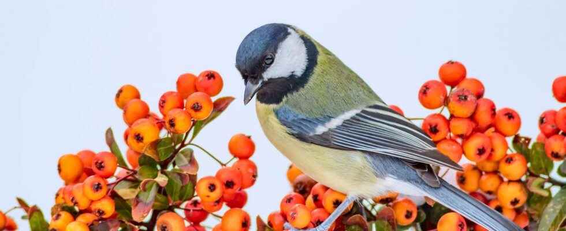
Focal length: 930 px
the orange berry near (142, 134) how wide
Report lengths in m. 0.012 meters
